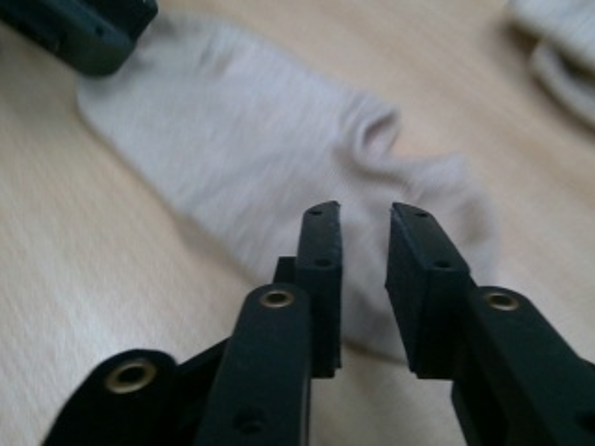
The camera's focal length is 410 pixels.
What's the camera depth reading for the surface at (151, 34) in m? ~0.180 metres
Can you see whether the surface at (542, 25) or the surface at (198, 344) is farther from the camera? the surface at (542, 25)
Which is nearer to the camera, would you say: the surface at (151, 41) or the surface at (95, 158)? the surface at (95, 158)
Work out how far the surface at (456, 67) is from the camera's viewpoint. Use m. ~0.169 metres
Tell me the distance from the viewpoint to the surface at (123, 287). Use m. ~0.125 metres
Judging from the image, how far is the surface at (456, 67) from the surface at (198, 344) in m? ~0.150 metres
